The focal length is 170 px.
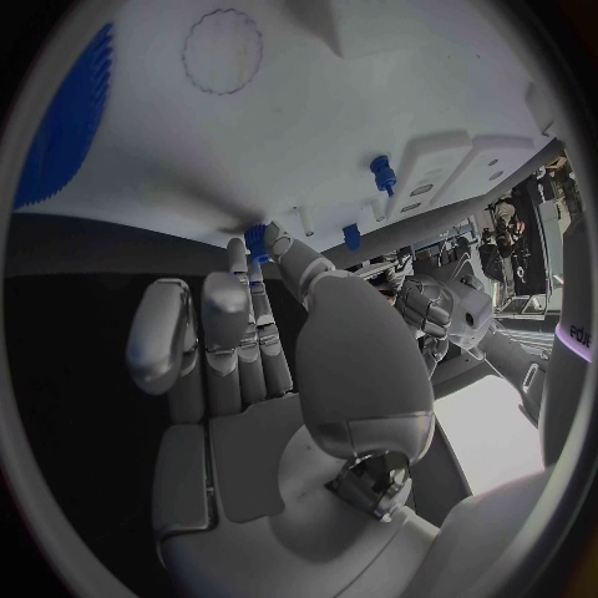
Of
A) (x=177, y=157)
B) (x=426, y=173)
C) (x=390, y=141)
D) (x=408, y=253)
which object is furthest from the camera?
(x=408, y=253)

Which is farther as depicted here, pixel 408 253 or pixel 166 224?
pixel 408 253

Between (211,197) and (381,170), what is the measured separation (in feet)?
0.348

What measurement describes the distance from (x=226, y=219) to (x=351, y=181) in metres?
0.093

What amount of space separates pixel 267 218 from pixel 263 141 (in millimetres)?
64

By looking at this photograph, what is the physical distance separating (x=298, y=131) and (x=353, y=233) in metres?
0.145

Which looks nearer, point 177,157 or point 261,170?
point 177,157

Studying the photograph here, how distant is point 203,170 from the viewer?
66 millimetres

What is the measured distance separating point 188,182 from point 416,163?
146mm

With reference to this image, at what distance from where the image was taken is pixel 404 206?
0.154m

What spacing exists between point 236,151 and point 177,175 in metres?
0.030

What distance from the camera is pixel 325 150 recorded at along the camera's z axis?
77 mm

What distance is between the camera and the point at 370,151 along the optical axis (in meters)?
0.081

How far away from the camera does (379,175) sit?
0.294 feet

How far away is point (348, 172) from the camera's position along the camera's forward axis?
0.321 feet

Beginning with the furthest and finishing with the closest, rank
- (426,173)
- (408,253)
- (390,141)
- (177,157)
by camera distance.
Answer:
(408,253)
(426,173)
(390,141)
(177,157)

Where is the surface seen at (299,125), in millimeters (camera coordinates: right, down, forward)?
(3, -62, 60)

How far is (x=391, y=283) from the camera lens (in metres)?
1.609

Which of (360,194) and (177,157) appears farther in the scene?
(360,194)

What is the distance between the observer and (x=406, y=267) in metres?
1.257

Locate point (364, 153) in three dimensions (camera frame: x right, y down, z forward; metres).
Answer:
(0.043, -0.070, 0.083)

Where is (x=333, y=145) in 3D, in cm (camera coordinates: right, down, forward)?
(2.1, -6.5, 7.4)

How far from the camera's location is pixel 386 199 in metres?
0.147
